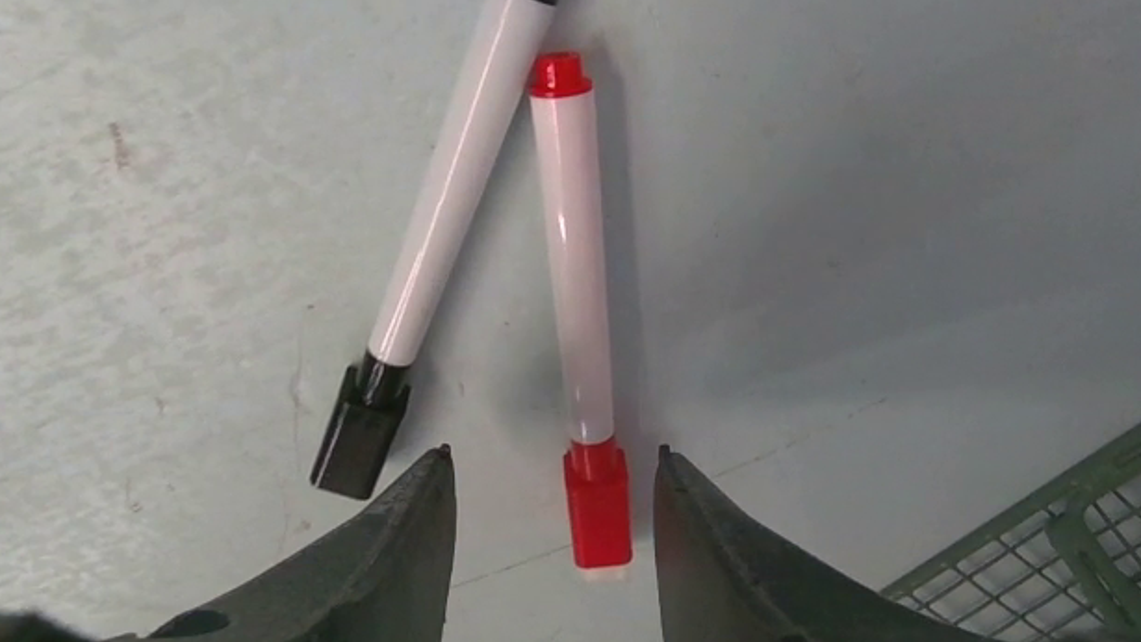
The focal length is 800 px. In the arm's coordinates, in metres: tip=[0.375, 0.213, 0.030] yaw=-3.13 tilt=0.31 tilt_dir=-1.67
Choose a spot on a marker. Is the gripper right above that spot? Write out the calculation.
Marker: at (557, 82)
Spot straight below the gripper: (549, 408)
Error right in the image ≈ 0.001 m
Error up in the image ≈ 0.067 m
Image right, in the arm's axes = (cos(yaw), sin(yaw)) = (cos(-3.13), sin(-3.13)) = (-1.000, -0.012)
Image up, in the arm's axes = (-sin(yaw), cos(yaw)) = (0.012, -1.000)
Move = error right · image right + error up · image up = 0.001 · (-1.000, -0.012) + 0.067 · (0.012, -1.000) = (0.000, -0.067) m
New position = tip + move = (0.375, 0.213) + (0.000, -0.067) = (0.375, 0.146) m
Distance to move = √(0.000² + (-0.067)²) = 0.067 m
Lined up (within 0.02 m)? 0.067 ≥ 0.02, so no
